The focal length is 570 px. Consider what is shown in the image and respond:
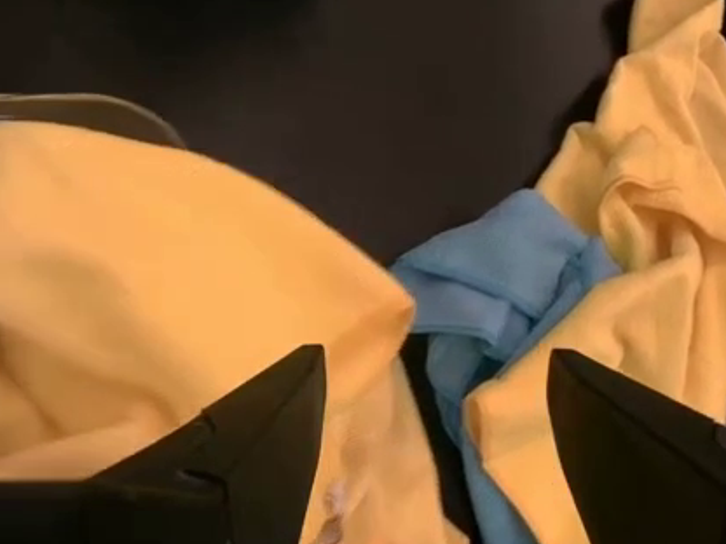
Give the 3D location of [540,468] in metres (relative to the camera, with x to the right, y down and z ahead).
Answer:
(0.103, 0.114, 0.323)

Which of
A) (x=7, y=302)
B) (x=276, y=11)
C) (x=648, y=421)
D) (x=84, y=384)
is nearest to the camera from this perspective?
(x=648, y=421)

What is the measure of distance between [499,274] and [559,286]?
0.145 feet

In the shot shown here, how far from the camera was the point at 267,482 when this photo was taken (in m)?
0.07

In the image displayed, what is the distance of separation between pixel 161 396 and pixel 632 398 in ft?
0.45

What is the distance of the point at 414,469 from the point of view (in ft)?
0.98

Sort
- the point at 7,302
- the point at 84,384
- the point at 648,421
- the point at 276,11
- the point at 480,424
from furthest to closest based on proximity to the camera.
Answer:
the point at 276,11 > the point at 480,424 > the point at 84,384 > the point at 7,302 > the point at 648,421

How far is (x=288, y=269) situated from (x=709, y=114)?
456 millimetres

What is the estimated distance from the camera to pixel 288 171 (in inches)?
12.83

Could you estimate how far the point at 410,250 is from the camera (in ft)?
1.07

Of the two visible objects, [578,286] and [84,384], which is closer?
[84,384]

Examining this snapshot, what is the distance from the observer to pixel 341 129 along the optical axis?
1.137 feet

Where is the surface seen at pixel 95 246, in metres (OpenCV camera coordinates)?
(-0.073, -0.007, 0.158)

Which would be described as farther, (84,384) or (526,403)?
(526,403)

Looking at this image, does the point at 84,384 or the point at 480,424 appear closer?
the point at 84,384

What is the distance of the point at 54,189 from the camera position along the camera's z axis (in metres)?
0.16

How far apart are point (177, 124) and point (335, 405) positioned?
18.9cm

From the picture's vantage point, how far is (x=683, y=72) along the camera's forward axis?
45.7cm

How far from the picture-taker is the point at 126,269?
0.16 meters

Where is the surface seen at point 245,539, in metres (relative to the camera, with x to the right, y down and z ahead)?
(-0.013, 0.030, 0.063)

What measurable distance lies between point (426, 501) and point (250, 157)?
8.24 inches

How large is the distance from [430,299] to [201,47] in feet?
0.62

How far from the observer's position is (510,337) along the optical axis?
1.034 feet
